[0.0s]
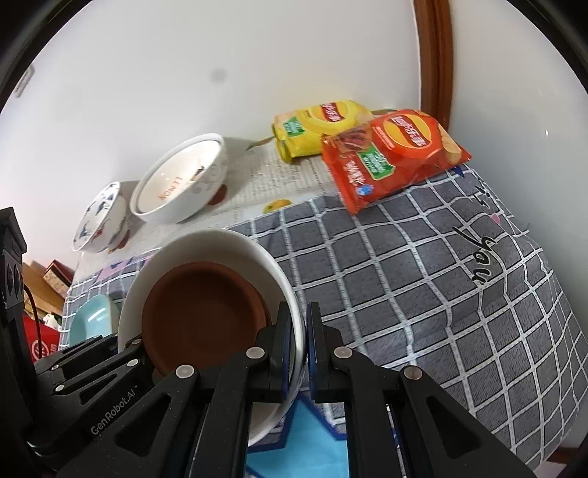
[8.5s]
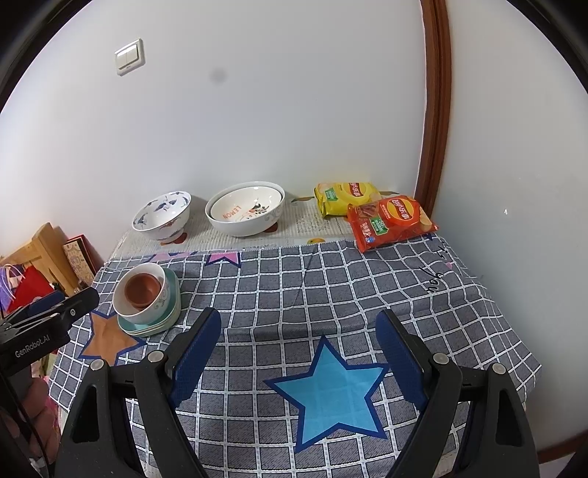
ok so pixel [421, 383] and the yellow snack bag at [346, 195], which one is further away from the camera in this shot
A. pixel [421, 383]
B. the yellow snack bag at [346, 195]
B
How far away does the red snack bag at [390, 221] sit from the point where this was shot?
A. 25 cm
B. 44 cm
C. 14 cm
B
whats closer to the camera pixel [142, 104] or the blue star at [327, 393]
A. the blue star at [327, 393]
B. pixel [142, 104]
A
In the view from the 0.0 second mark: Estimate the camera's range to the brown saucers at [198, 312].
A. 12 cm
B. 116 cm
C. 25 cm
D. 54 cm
A
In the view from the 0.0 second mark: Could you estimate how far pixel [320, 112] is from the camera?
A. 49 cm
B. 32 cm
B
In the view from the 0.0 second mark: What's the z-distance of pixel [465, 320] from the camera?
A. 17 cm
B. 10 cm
A
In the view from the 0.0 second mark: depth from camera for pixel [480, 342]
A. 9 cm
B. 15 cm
B
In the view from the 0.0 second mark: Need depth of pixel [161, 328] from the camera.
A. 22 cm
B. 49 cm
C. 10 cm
C
